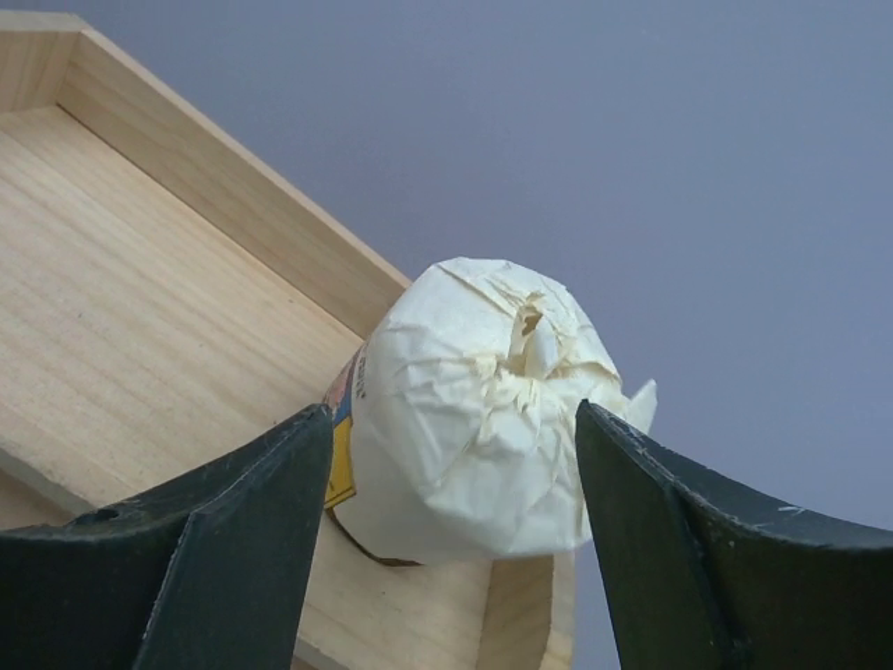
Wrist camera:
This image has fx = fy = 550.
1. What distance along the pointing axis separates the jaws from the cream roll at pixel (475, 363) in centimetres?
4.8 cm
